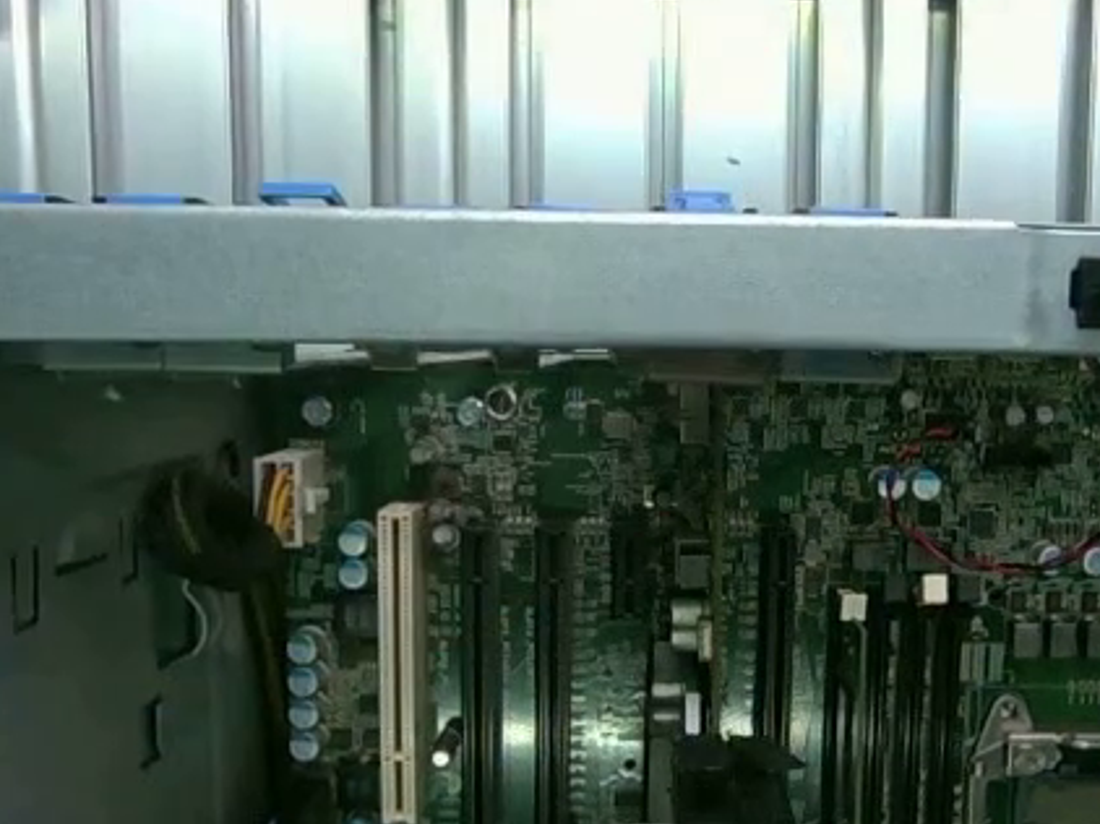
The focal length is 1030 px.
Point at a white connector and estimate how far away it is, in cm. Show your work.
Pixel: (306, 465)
Edges: (290, 449), (290, 546)
Apparent size = 546 - 449 = 97 px
Actual size ≈ 2.4 cm
Distance from the camera = focal length * actual size / apparent size = 1030 * 2.4 / 97 = 25.5 cm
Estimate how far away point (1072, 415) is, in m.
0.28
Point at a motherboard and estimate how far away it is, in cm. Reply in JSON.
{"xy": [916, 601], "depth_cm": 27.8}
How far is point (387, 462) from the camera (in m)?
0.28
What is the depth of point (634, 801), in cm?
29.0
